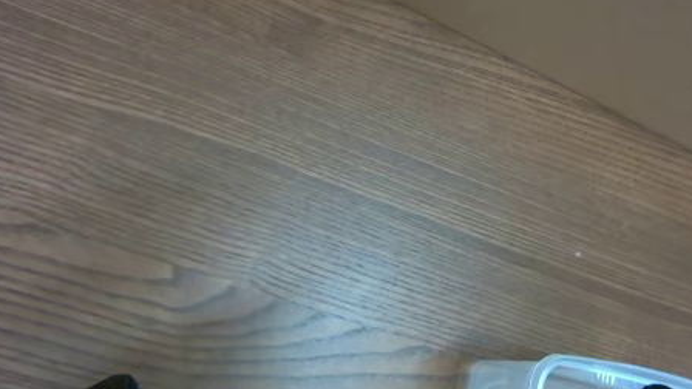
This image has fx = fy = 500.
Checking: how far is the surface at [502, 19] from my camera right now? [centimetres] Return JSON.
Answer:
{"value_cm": 38.8}
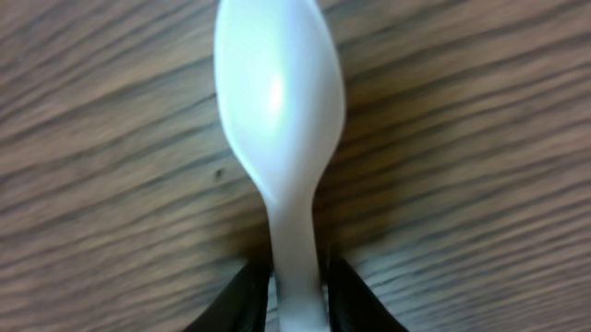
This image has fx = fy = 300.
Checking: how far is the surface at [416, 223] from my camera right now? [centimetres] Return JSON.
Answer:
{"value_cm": 9.3}
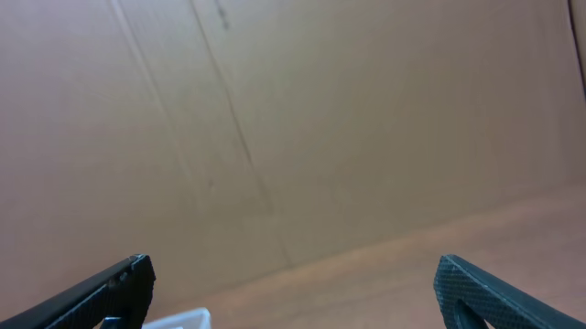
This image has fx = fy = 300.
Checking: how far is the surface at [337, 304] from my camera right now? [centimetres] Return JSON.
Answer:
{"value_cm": 50.3}
